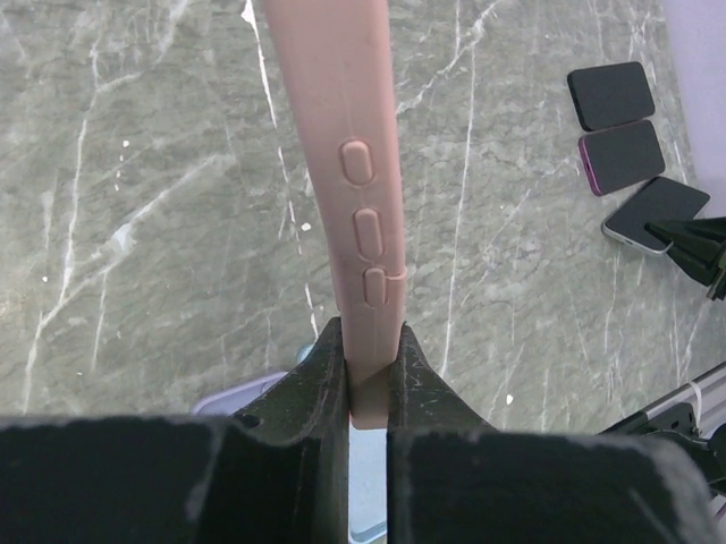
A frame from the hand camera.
Q1. hey which is further back, the point at column 464, row 109 or the point at column 305, row 278
[A] the point at column 305, row 278
[B] the point at column 464, row 109
A1. [B] the point at column 464, row 109

Q2. In three-dimensional space, how far apart are the point at column 464, row 109 and the point at column 263, row 76?
[A] 7.5 inches
[B] 15.0 inches
A2. [A] 7.5 inches

Q3. So how far is the point at column 82, row 287 from the point at column 203, row 121?
[A] 7.4 inches
[B] 5.2 inches
A3. [B] 5.2 inches

Q4. Checking: how far is the point at column 571, row 252 from my camera right now?
[A] 11.5 inches
[B] 19.9 inches
[C] 34.5 inches
A4. [B] 19.9 inches

